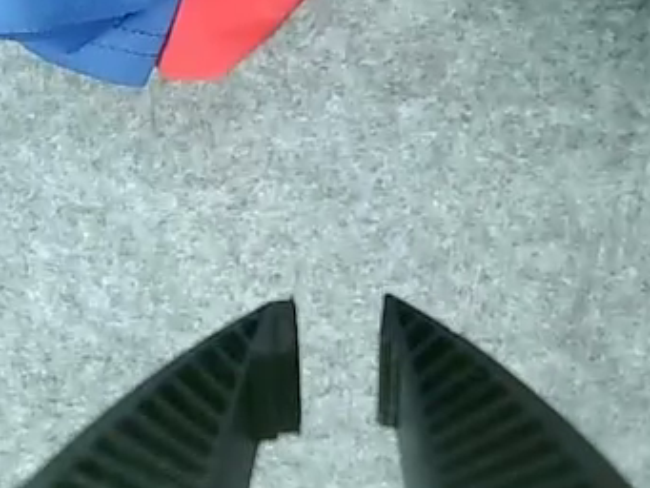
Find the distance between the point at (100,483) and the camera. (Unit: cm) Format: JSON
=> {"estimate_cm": 9.5}
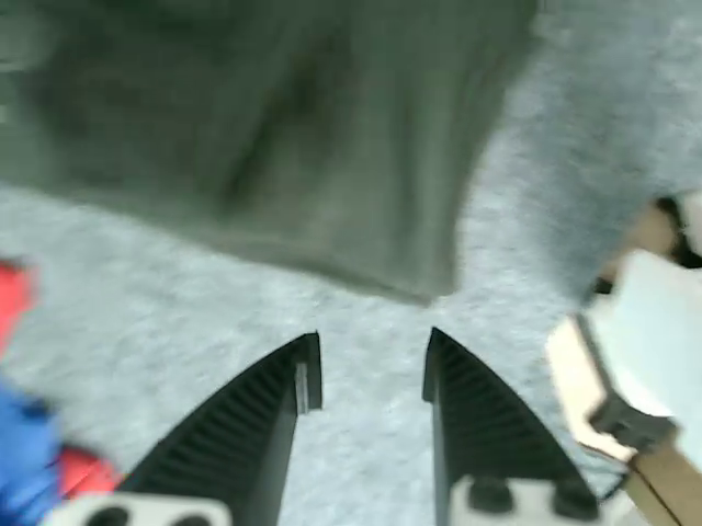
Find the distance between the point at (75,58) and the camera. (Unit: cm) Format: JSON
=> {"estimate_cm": 15.4}
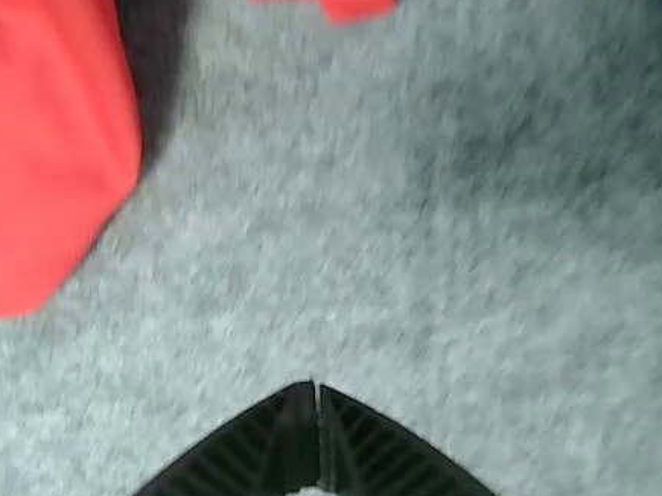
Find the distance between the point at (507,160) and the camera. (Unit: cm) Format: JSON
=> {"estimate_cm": 18.6}
